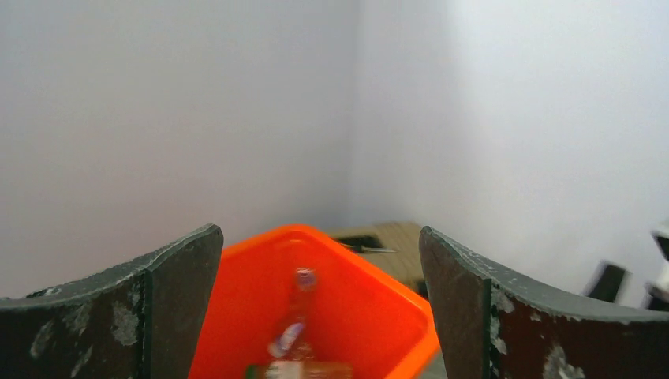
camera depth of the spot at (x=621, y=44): 54.2 centimetres
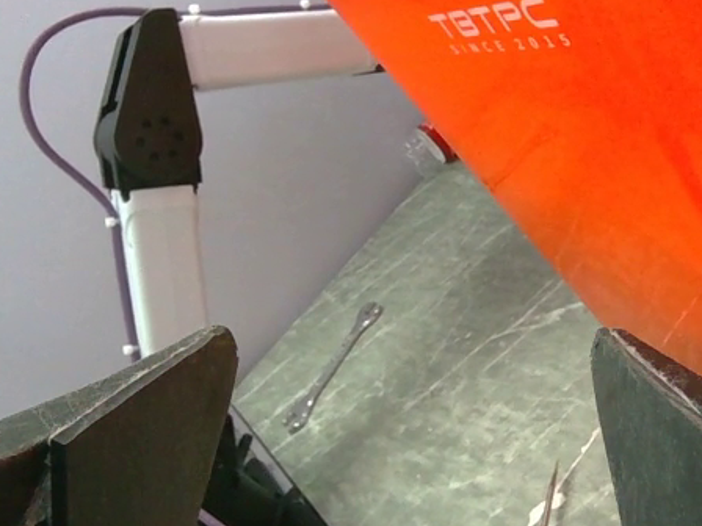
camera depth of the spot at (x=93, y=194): 80.5 centimetres
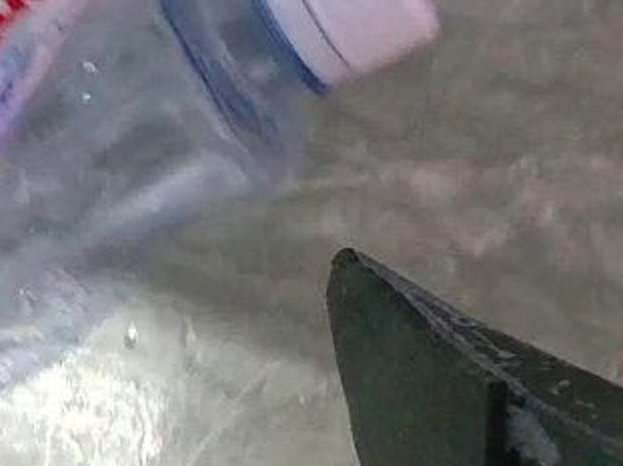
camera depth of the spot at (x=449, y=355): 10.2 centimetres
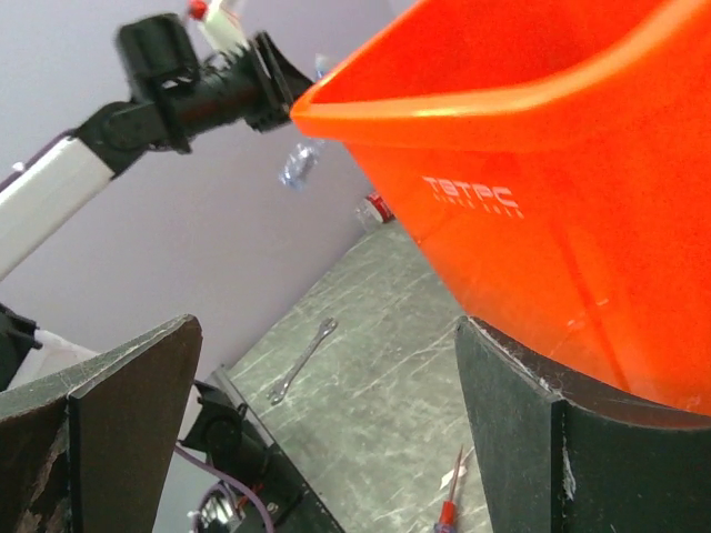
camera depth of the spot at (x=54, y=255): 72.8 centimetres
